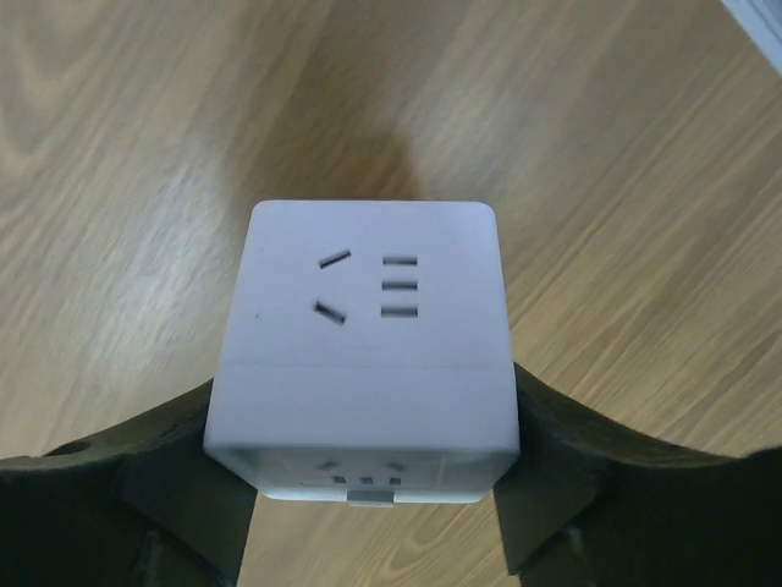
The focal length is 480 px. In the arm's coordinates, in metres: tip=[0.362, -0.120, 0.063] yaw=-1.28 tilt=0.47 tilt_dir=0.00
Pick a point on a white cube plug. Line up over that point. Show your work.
White cube plug: pixel (364, 388)
Where the gripper would land: (376, 359)
Gap right in the picture ≈ -0.007 m
Gap up in the picture ≈ 0.025 m, after correcting for the viewing angle (in raw pixels, the point is below the landing spot)
Picture right, in the arm's axes = (cos(yaw), sin(yaw)) = (cos(-1.28), sin(-1.28)) = (0.287, -0.958)
Picture up, in the arm's axes = (-sin(yaw), cos(yaw)) = (0.958, 0.287)
Move = gap right · picture right + gap up · picture up = -0.007 · (0.287, -0.958) + 0.025 · (0.958, 0.287) = (0.022, 0.014) m
Target = tip + move = (0.362, -0.120) + (0.022, 0.014) = (0.384, -0.106) m
Length of the move = √(0.022² + 0.014²) = 0.026 m
Lined up before moving (within 0.02 m)? 0.026 ≥ 0.02, so no
